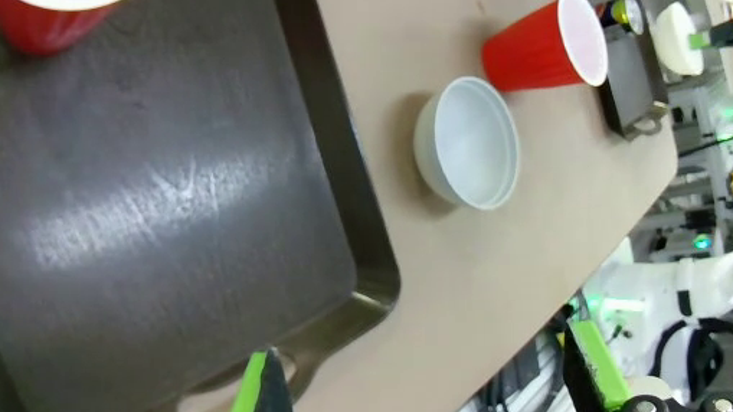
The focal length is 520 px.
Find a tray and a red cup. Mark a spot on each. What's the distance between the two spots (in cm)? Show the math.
Tray: pixel (162, 213), depth ≈ 29.6 cm
Red cup: pixel (555, 48), depth ≈ 45.0 cm
Offset across the image ≈ 31.5 cm
Depth offset = 45.0 - 29.6 = 15.4 cm
Total distance = √(offset across the image² + depth offset²) = √(31.5² + 15.4²) = 35.1 cm
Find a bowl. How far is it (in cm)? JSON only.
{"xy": [465, 141], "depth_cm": 47.4}
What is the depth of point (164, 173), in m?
0.302
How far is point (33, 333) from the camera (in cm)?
22.3
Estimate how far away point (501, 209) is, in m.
0.523
